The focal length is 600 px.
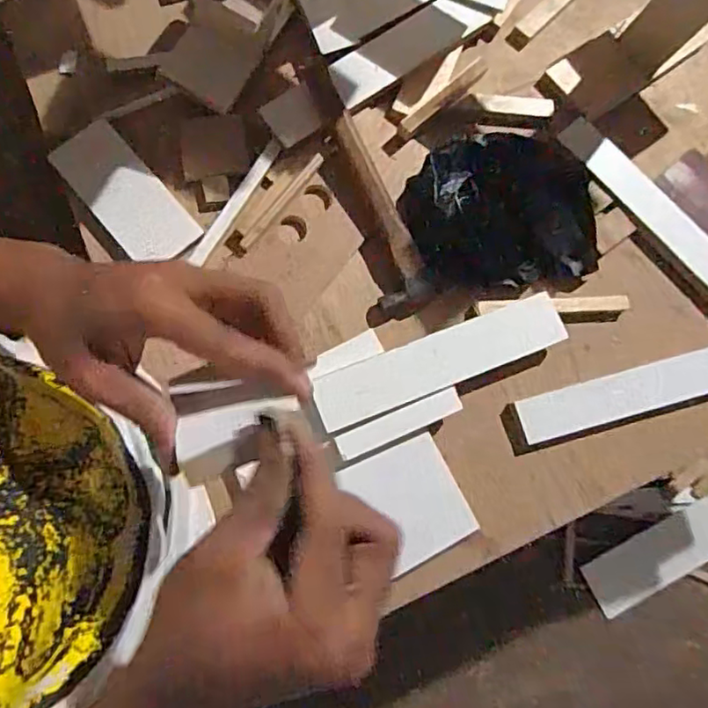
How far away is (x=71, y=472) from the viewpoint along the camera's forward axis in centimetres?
35.1

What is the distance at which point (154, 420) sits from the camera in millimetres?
286

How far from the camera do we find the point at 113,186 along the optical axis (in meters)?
0.664

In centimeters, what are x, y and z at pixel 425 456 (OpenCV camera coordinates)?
(7.4, 10.8, 69.0)

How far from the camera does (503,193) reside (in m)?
0.727

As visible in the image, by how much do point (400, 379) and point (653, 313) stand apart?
12.59 inches

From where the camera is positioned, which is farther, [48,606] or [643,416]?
[643,416]

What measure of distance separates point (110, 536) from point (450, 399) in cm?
40.3

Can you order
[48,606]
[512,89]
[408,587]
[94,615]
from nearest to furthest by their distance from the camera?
[48,606]
[94,615]
[408,587]
[512,89]

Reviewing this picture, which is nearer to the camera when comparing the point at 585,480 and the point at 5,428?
the point at 5,428

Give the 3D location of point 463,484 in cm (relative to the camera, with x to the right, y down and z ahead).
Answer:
(11.5, 13.7, 70.0)

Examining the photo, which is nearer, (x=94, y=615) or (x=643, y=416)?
(x=94, y=615)

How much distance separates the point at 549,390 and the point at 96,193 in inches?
22.61

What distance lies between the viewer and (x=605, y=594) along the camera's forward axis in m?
1.496

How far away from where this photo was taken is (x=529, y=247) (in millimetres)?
732

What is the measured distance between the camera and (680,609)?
63.61 inches

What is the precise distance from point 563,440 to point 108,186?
1.955ft

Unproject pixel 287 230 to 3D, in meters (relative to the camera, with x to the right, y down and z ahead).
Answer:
(-0.082, -0.150, 0.702)

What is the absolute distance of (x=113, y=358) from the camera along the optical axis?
0.282 m

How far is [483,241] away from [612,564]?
43.18 inches

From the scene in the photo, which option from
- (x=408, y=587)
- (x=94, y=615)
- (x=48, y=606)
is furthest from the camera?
(x=408, y=587)

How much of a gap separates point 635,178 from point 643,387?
0.263m

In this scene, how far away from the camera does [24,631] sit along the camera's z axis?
0.282m
